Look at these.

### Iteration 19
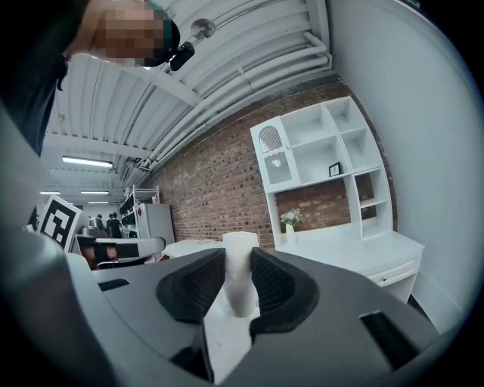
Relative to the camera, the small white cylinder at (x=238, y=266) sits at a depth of 0.10 meters.
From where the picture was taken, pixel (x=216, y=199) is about 1.60 meters away.

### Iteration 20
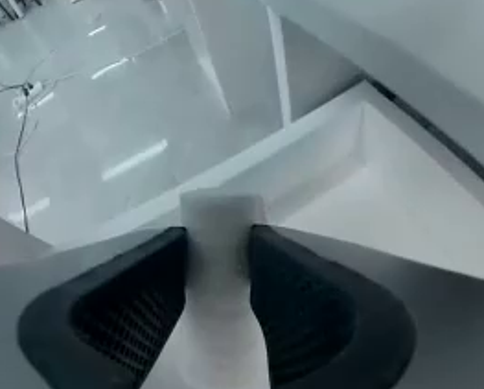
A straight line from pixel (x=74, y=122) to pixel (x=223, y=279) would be 1.31 meters long.
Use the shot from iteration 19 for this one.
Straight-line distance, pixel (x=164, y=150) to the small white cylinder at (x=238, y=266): 2.51 meters.
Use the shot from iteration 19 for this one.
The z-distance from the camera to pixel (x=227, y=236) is 0.11 meters.
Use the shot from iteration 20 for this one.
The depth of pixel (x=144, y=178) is 0.95 meters.
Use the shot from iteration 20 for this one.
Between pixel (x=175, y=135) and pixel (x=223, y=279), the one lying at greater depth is pixel (x=175, y=135).
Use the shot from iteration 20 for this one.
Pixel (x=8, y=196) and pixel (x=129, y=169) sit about 0.60 meters from each other.
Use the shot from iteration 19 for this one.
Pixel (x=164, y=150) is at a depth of 1.93 meters.
